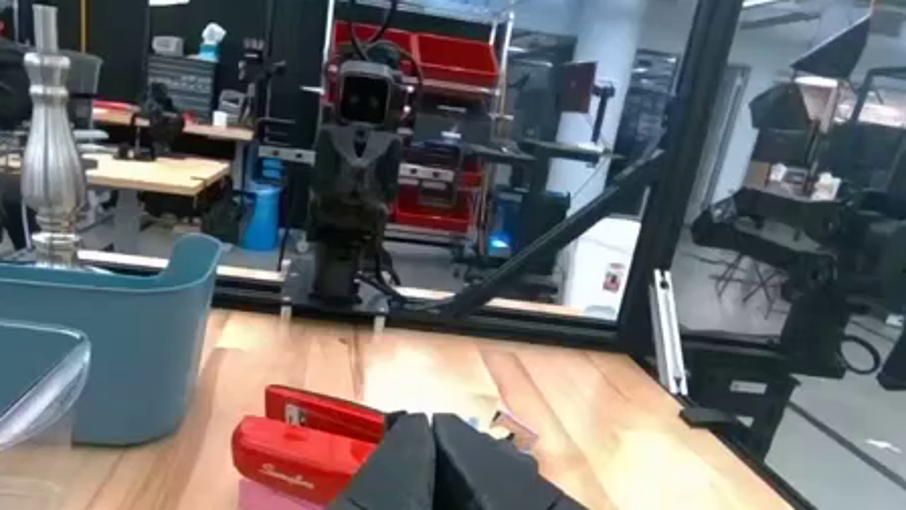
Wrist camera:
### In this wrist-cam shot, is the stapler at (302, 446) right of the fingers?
no

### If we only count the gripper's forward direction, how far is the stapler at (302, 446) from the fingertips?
around 0.220 metres

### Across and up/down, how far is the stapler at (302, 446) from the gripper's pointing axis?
0.050 metres left, then 0.125 metres down

